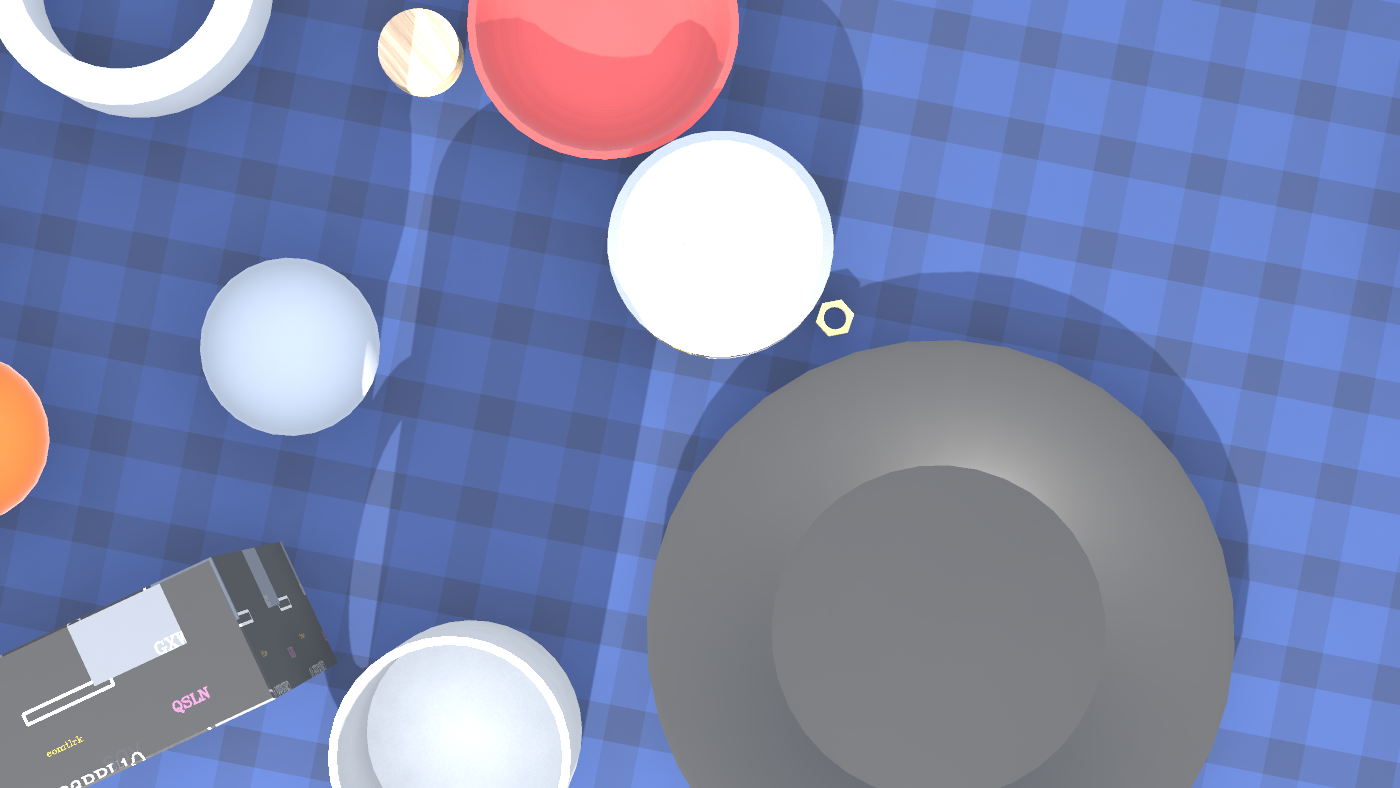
Distance of pixel (863, 420) from the lens? Tell me briefly.
=> 1.28 metres.
How far is the cylinder at (420, 52) from where the picture was taken? Tell me briefly.
=> Roughly 1.26 metres from the viewpoint.
Please verify whether the lens is less than 2 metres from the plate at (940, 587). True or false?
=> True.
I'm wondering how far the cylinder at (420, 52) is from the can at (720, 244). Answer in a sentence.
=> I'd say 0.13 metres.
What's the z-distance of the ball at (289, 346) from the camera? Answer in a sentence.
=> The ball at (289, 346) sits about 1.22 metres away.
Depth to pixel (1056, 387), please. Tell me briefly.
=> Looks like 1.27 metres.
From this vantage point, how far off is the can at (720, 244)? Answer in a sentence.
=> It's 1.25 metres away.
